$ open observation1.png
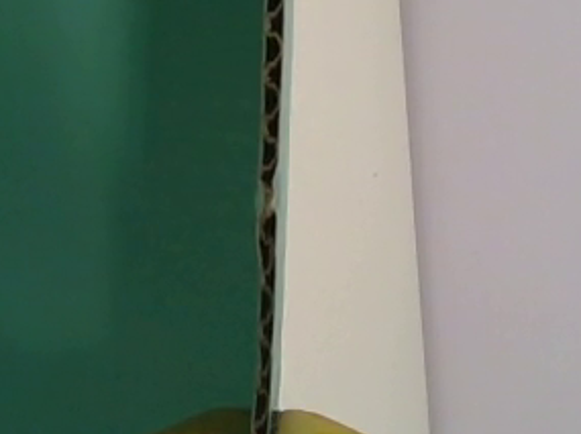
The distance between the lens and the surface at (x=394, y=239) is 0.518 metres.
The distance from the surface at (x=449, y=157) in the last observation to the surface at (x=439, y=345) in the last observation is 0.151 metres.
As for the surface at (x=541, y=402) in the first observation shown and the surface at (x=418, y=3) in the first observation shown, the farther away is the surface at (x=541, y=402) in the first observation shown.
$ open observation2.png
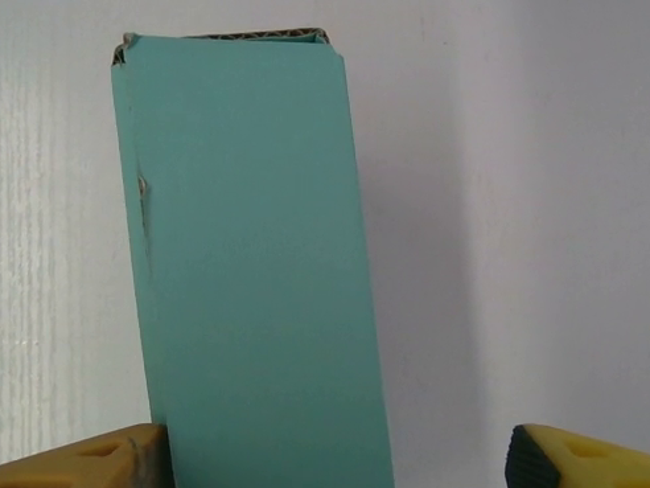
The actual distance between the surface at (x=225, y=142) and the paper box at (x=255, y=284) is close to 0.025 metres.
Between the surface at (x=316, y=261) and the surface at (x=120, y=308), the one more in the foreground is the surface at (x=316, y=261).
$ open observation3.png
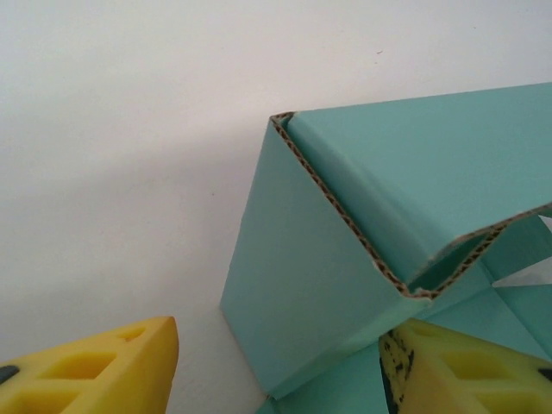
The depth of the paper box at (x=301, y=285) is 0.078 metres.
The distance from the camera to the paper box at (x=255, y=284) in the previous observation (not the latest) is 0.087 metres.
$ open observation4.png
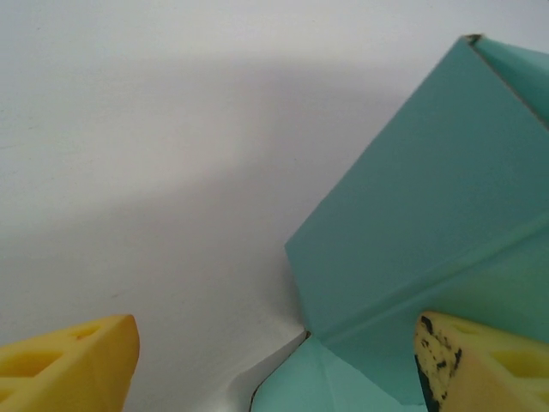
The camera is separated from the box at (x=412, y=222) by 0.087 metres.
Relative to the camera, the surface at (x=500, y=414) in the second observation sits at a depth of 0.207 metres.
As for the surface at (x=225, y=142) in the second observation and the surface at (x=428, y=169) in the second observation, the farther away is the surface at (x=428, y=169) in the second observation.
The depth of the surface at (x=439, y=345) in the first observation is 0.606 metres.
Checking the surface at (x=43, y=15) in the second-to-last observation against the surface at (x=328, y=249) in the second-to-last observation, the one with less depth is the surface at (x=328, y=249) in the second-to-last observation.
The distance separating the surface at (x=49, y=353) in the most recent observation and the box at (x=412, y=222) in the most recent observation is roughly 0.090 metres.
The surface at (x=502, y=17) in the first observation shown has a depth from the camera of 0.484 metres.
